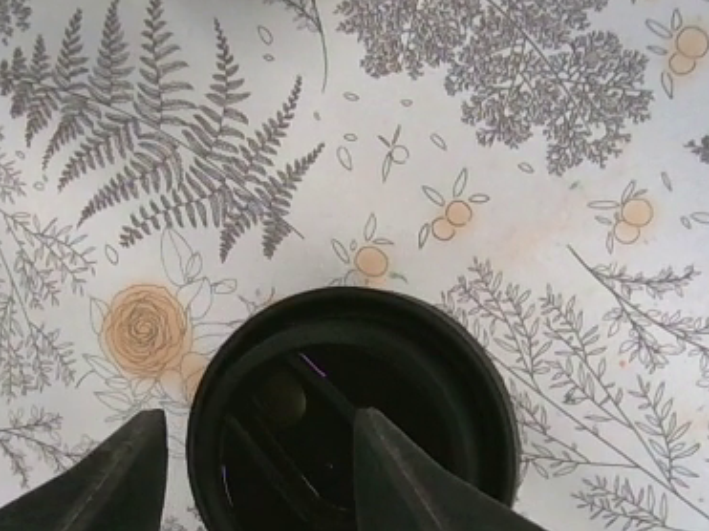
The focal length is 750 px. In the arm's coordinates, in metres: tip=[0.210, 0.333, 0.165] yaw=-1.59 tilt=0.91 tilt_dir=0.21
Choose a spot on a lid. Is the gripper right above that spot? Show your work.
Lid: pixel (300, 457)
Spot straight below the gripper: (307, 410)
Offset right in the image ≈ -0.003 m
Offset up in the image ≈ -0.012 m
Image right, in the arm's axes = (cos(yaw), sin(yaw)) = (cos(-1.59), sin(-1.59)) = (-0.019, -1.000)
Image up, in the arm's axes = (-sin(yaw), cos(yaw)) = (1.000, -0.019)
Move = offset right * image right + offset up * image up = -0.003 * (-0.019, -1.000) + (-0.012) * (1.000, -0.019) = (-0.012, 0.003) m
Goal = tip + move = (0.210, 0.333) + (-0.012, 0.003) = (0.198, 0.336) m
Length of the move = sqrt((-0.012)^2 + 0.003^2) = 0.012 m
Lined up (within 0.02 m)? 0.012 < 0.02, so yes
